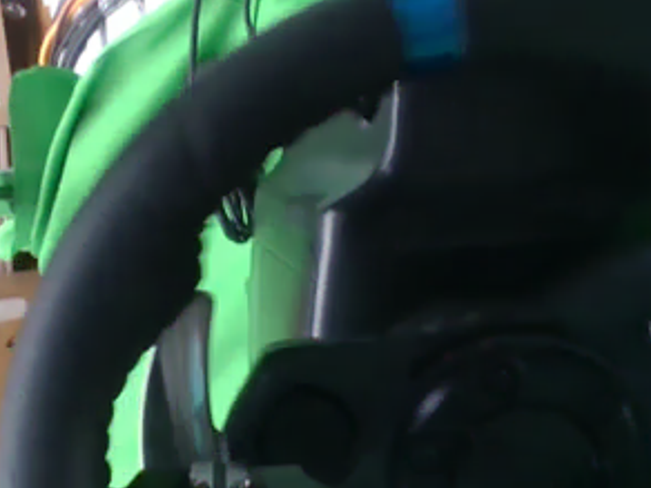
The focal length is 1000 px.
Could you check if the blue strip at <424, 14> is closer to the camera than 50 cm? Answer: yes
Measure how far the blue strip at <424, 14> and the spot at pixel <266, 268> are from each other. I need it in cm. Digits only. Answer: 18.8
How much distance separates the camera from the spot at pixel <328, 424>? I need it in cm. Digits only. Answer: 26.9
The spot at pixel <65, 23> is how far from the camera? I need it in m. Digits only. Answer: 0.648
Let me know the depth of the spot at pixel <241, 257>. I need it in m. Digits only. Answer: 0.560
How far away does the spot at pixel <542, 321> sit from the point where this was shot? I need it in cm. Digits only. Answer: 27.9
